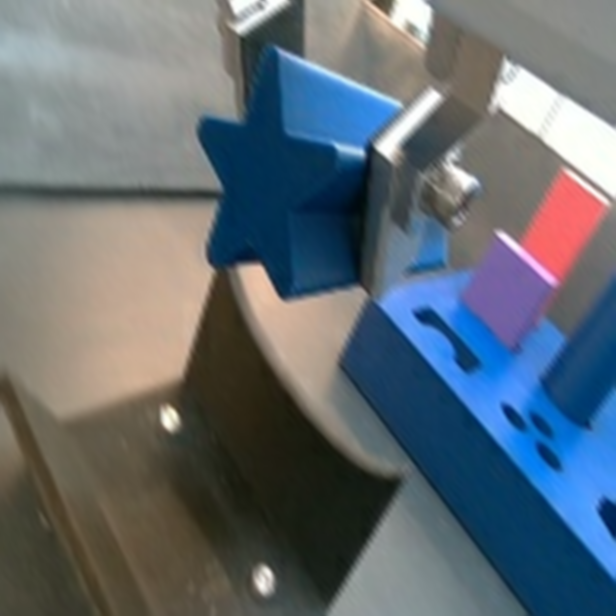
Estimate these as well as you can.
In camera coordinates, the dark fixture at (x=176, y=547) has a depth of 210 mm.
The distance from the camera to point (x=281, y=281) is 116 mm.
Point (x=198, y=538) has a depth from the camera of 218 mm.
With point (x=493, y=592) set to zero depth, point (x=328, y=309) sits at 121 mm.
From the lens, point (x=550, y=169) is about 559 mm away.
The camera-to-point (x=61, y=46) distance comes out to 347 mm.
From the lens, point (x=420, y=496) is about 316 mm away.
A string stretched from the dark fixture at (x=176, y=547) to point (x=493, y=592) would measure 190 mm.
